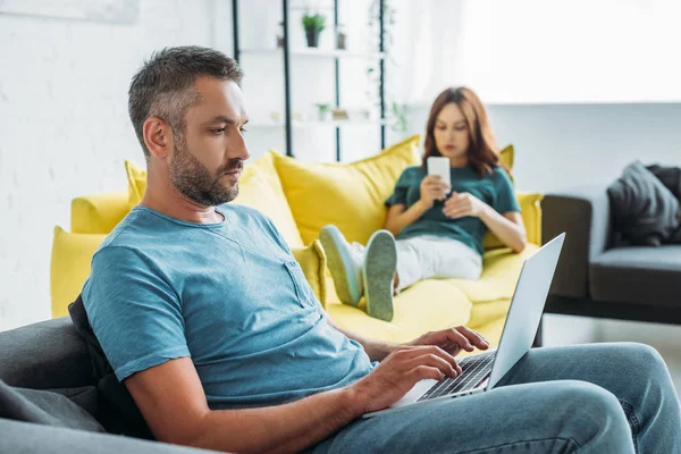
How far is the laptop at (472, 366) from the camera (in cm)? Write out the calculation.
Edges: (564, 233), (403, 407)
Actual size ~ 37.9 cm
Apparent size = sqrt((564 - 403)**2 + (407 - 233)**2) = 237 px
Focal length ~ 870 px
Distance from the camera = focal length * actual size / apparent size = 870 * 37.9 / 237 = 139.1 cm
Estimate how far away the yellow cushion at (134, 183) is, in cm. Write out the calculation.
Edges: (126, 160), (131, 208)
Actual size ~ 12.9 cm
Apparent size = sqrt((131 - 126)**2 + (208 - 160)**2) = 48 px
Distance from the camera = focal length * actual size / apparent size = 870 * 12.9 / 48 = 233.8 cm
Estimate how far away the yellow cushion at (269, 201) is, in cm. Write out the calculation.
Edges: (266, 153), (301, 248)
Actual size ~ 31.3 cm
Apparent size = sqrt((301 - 266)**2 + (248 - 153)**2) = 101 px
Distance from the camera = focal length * actual size / apparent size = 870 * 31.3 / 101 = 269.6 cm
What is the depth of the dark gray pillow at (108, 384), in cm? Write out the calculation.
Edges: (77, 296), (151, 439)
Actual size ~ 25.2 cm
Apparent size = sqrt((151 - 77)**2 + (439 - 296)**2) = 161 px
Distance from the camera = focal length * actual size / apparent size = 870 * 25.2 / 161 = 136.2 cm
